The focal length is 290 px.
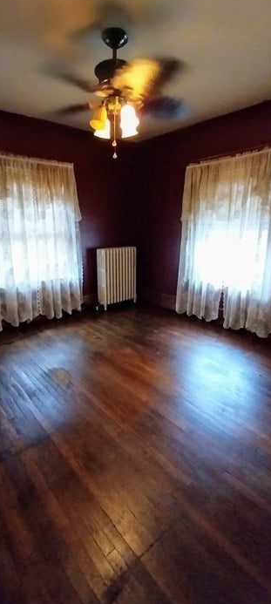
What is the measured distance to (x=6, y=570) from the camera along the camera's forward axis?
1.13 m

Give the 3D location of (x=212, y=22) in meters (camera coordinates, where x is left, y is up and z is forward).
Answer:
(-0.46, 1.70, 1.70)

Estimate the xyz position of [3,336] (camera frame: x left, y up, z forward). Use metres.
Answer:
(1.52, -0.40, 3.30)

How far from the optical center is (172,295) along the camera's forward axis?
14.1 feet

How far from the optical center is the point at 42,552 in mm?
1197

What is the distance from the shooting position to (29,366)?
2.67 metres

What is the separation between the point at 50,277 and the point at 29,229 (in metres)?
0.64

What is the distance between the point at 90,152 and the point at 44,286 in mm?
1911

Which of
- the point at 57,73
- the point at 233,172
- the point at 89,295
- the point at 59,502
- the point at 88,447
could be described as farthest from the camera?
the point at 89,295

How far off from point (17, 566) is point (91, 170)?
3970mm

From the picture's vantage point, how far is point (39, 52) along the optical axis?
1.95 meters

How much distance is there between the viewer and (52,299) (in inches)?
147

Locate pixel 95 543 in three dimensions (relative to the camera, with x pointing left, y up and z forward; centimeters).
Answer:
(17, -101, 124)

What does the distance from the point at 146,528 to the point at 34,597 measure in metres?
0.48

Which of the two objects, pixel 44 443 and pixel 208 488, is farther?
pixel 44 443

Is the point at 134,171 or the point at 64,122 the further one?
the point at 134,171

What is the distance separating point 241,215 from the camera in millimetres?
3130

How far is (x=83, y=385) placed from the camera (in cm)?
236

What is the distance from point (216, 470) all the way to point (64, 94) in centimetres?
319

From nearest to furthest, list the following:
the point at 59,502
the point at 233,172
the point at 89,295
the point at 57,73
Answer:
the point at 59,502
the point at 57,73
the point at 233,172
the point at 89,295

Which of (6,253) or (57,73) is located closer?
(57,73)

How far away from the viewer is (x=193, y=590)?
3.57 ft

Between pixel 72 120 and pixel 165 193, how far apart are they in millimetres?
1518
